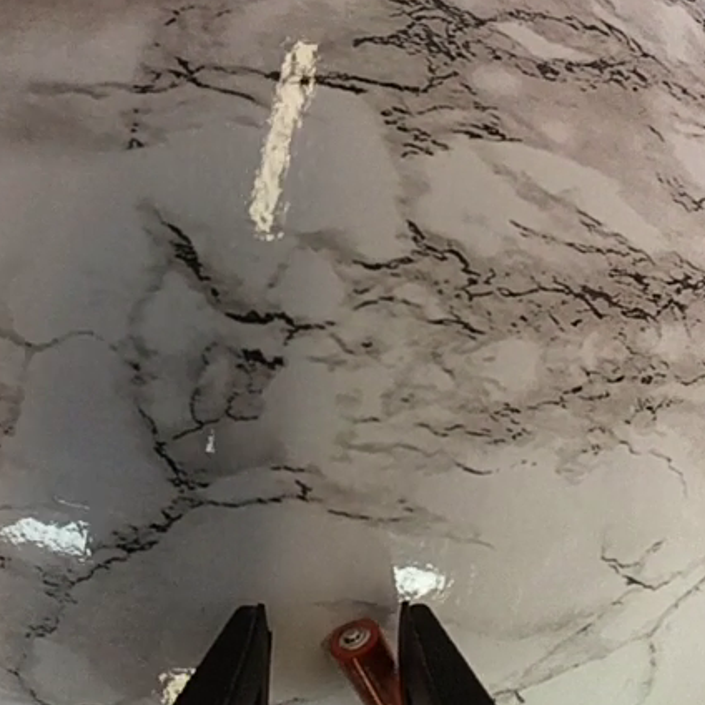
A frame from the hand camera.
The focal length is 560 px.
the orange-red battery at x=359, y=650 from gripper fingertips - 1 cm
